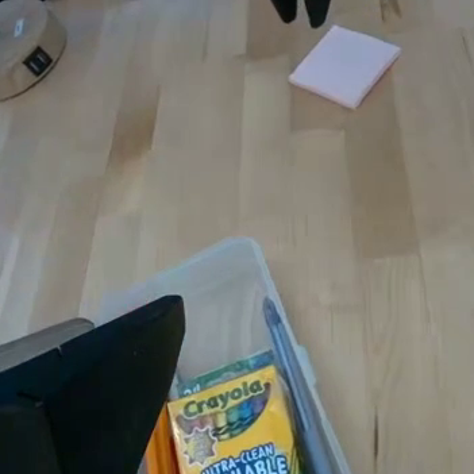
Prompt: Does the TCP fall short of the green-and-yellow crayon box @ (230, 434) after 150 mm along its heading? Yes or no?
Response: No.

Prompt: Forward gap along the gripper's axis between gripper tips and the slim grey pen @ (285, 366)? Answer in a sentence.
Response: Looking down the gripper's axis, the fingertips are behind the slim grey pen @ (285, 366) by 158 mm.

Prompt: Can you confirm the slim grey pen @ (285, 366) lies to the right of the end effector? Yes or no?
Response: No.

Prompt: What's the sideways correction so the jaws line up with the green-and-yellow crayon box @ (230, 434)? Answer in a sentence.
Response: Lining my fingers up with the green-and-yellow crayon box @ (230, 434) takes a sideways move of 53 mm to the left.

